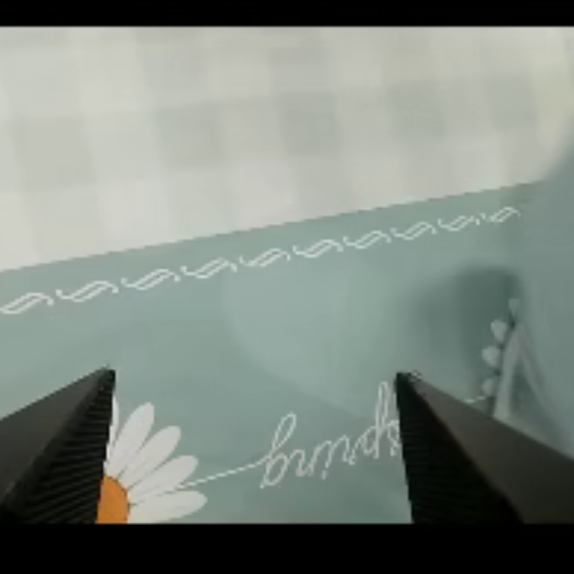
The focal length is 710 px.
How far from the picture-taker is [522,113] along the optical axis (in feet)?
1.647

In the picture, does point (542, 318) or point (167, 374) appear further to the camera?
point (542, 318)

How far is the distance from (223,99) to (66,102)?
0.297ft

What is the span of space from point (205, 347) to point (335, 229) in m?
0.111

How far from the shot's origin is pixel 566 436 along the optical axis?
0.486 m

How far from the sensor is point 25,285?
1.208 feet

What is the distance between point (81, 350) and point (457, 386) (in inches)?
9.26

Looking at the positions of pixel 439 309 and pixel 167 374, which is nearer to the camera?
pixel 167 374

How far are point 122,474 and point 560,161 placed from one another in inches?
14.40

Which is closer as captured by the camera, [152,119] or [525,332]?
[152,119]

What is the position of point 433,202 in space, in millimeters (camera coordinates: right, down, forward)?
(96, -55, 469)

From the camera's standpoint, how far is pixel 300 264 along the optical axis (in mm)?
429

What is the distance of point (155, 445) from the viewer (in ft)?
1.257

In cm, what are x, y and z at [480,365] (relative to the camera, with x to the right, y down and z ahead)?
(12.6, 5.1, 46.7)

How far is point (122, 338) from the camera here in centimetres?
38.4

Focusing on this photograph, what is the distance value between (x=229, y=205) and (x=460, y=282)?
0.534ft

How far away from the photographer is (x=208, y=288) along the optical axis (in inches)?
15.96

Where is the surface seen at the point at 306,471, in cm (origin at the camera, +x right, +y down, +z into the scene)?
(1.1, 10.7, 41.3)

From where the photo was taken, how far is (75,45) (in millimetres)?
390

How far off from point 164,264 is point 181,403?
3.08 inches

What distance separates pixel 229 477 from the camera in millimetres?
396
